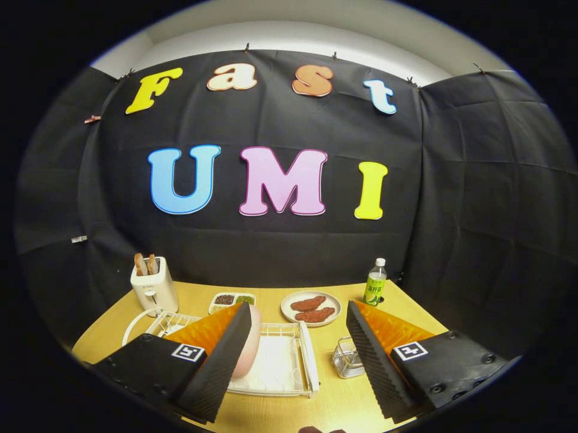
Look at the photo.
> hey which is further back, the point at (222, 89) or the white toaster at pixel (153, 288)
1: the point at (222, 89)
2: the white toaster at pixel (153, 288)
1
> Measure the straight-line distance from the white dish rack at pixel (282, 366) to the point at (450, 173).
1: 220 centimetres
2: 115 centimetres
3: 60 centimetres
2
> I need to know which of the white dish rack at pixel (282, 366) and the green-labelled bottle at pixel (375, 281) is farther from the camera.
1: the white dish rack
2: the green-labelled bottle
2
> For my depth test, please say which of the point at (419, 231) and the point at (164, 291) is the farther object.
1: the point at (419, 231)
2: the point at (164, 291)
1
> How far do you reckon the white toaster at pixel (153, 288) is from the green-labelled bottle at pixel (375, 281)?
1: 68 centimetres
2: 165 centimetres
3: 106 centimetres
1
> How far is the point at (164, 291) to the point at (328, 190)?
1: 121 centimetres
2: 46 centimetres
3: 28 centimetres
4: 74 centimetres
4
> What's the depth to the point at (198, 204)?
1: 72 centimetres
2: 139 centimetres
1
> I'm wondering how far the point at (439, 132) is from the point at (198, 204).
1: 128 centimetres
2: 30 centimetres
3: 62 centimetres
1
